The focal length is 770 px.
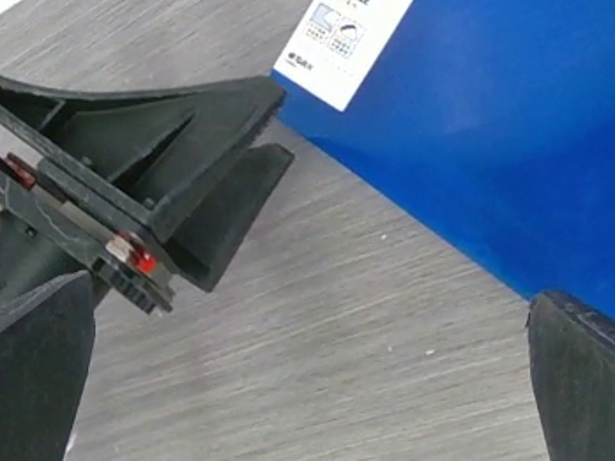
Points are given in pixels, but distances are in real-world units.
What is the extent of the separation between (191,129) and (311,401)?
0.181 meters

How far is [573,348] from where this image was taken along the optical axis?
123mm

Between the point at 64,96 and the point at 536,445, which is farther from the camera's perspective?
the point at 536,445

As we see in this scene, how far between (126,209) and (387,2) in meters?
0.202

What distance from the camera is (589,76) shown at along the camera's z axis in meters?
0.355

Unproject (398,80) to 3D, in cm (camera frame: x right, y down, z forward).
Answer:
(4.8, -7.9, 39.9)

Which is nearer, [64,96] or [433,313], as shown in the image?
[64,96]

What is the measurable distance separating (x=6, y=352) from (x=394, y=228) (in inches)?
11.97

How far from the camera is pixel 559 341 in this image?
0.425 feet

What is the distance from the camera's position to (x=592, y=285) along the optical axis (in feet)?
1.133

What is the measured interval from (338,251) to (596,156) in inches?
5.59

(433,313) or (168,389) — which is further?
(168,389)

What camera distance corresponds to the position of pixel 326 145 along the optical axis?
1.366 ft

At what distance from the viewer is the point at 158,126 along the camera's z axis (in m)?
0.300

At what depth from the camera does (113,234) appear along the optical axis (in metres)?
0.285

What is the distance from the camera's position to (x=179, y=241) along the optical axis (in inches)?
14.20

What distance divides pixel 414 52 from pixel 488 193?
0.085 m

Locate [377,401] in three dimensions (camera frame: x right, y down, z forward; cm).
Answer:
(3.6, 8.8, 39.5)

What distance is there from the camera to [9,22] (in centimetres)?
57.8

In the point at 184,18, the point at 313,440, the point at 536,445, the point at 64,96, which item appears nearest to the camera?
the point at 64,96

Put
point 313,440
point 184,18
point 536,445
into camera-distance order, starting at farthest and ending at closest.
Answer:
point 184,18
point 313,440
point 536,445

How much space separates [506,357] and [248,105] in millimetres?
173

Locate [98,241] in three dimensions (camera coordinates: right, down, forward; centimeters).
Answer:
(-7.8, 0.4, 28.7)
